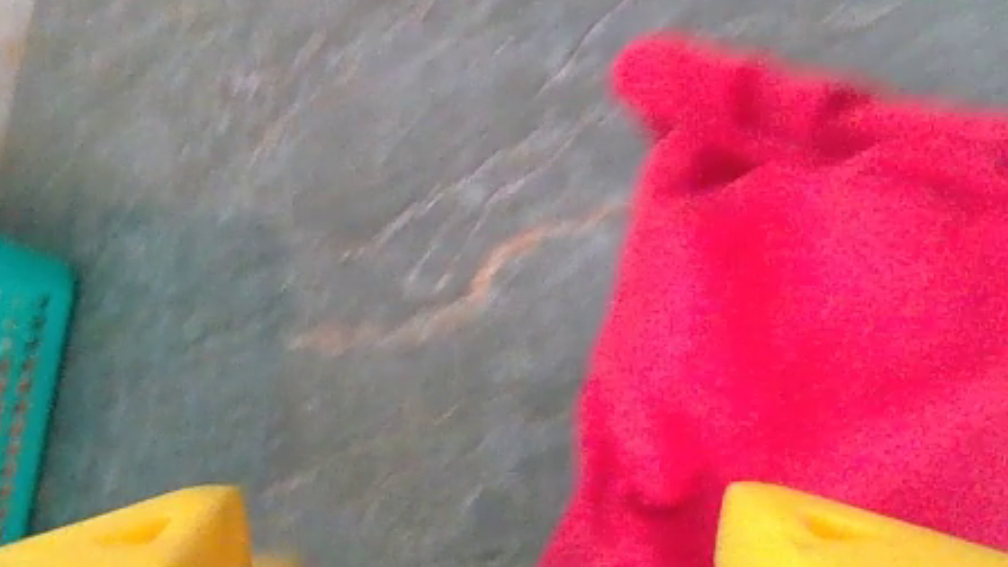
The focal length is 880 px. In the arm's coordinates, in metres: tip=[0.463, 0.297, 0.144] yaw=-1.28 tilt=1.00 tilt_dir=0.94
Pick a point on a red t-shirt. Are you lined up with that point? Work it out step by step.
Red t-shirt: at (876, 316)
Where the gripper would land if it went straight down: (871, 489)
Error right in the image ≈ 0.005 m
Error up in the image ≈ 0.034 m
Image right, in the arm's axes = (cos(yaw), sin(yaw)) = (cos(-1.28), sin(-1.28)) = (0.287, -0.958)
Image up, in the arm's axes = (-sin(yaw), cos(yaw)) = (0.958, 0.287)
Move = error right × image right + error up × image up = 0.005 × (0.287, -0.958) + 0.034 × (0.958, 0.287) = (0.034, 0.005) m
Target = tip + move = (0.463, 0.297) + (0.034, 0.005) = (0.497, 0.302) m
Length of the move = √(0.034² + 0.005²) = 0.034 m
Lined up (within 0.02 m)? 0.034 ≥ 0.02, so no
